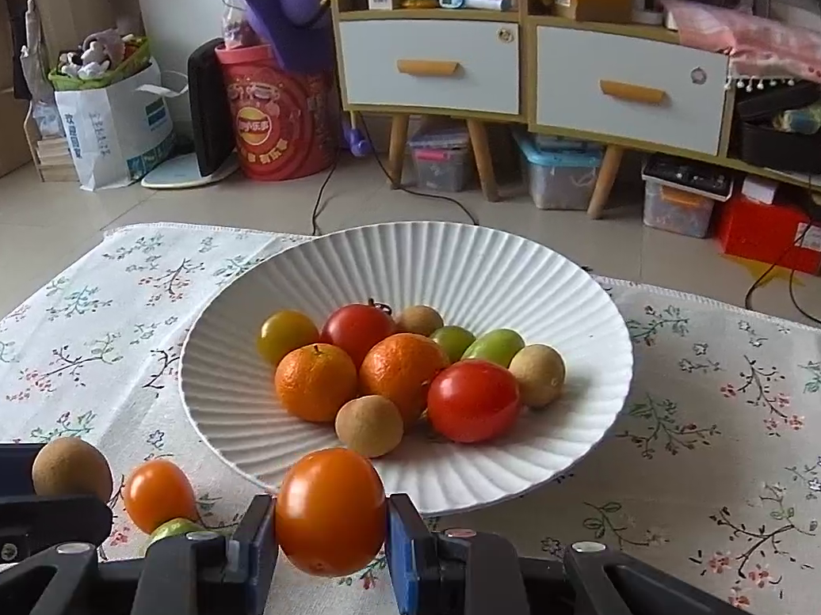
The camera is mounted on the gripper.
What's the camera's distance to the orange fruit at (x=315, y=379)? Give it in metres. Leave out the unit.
0.25
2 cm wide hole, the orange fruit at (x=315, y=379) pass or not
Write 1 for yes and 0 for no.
0
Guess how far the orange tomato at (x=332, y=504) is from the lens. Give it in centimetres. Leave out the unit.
13
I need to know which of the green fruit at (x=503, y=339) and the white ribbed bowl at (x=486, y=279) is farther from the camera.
white ribbed bowl
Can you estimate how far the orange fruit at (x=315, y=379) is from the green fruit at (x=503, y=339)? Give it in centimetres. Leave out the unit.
9
